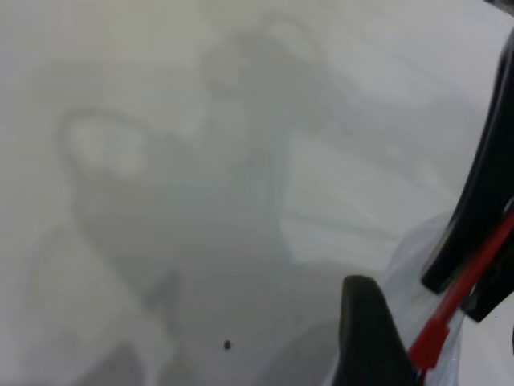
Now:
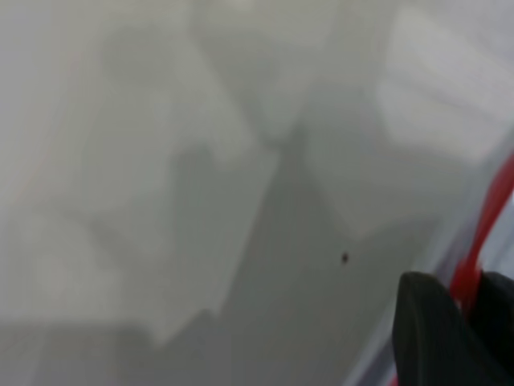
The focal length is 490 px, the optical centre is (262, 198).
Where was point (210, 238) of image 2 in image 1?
[73, 341]
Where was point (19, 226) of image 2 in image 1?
out of view
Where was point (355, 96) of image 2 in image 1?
[239, 177]
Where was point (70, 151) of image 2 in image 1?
out of view
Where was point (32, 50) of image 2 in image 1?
out of view
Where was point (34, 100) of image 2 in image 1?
out of view
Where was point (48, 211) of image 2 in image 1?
out of view
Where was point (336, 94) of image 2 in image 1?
[219, 176]
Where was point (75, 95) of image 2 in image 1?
out of view
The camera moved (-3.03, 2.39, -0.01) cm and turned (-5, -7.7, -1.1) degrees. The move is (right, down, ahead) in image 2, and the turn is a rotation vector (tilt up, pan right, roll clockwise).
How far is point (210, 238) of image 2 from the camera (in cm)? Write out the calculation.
In image 1: (73, 341)
Lens distortion: small
Corrected for the turn = (73, 341) rotated by (5, 7.7, 1.1) degrees = (146, 288)
Shift in x = 146 - 210 = -64 px
Pixels from centre = 146 - 262 = -116 px
Depth = (focal length × move right - pixels from centre × move ahead) / shift = (490 × (-3.03) - (-116) × (-0.01)) / (-64) = (-1484.7 - 1.16) / (-64) = -1485.86 / (-64) = 23.2 cm
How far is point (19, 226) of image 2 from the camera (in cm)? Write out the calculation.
In image 1: out of view, so can't triangulate
Depth ≈ 20.5 cm
